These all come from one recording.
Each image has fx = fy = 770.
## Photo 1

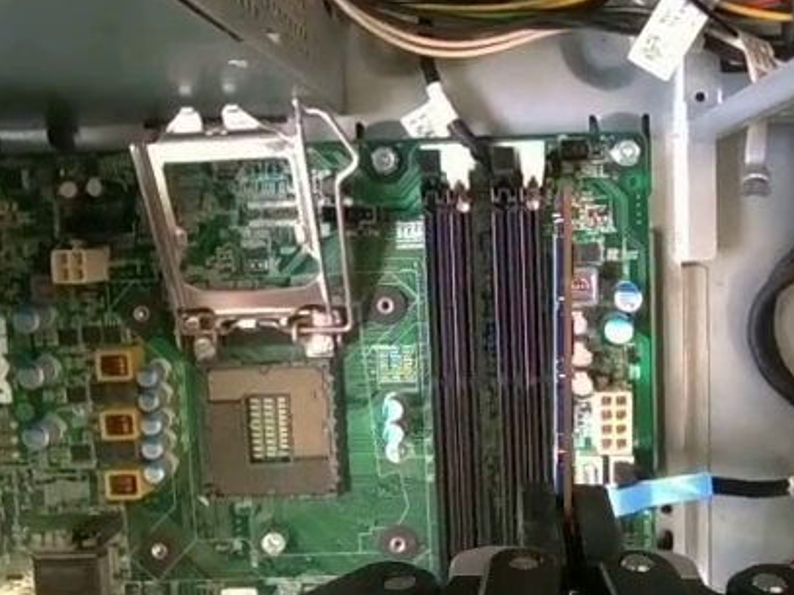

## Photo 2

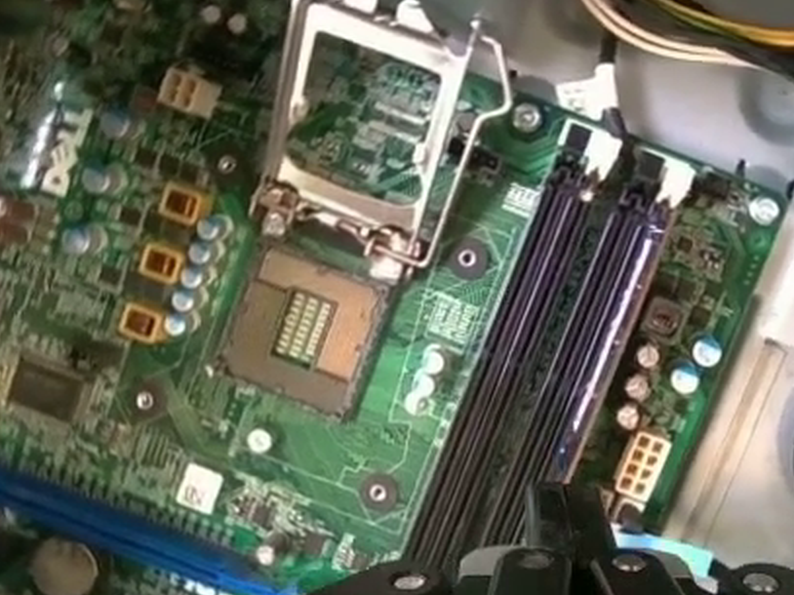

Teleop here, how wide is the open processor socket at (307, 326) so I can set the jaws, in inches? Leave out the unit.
1.6

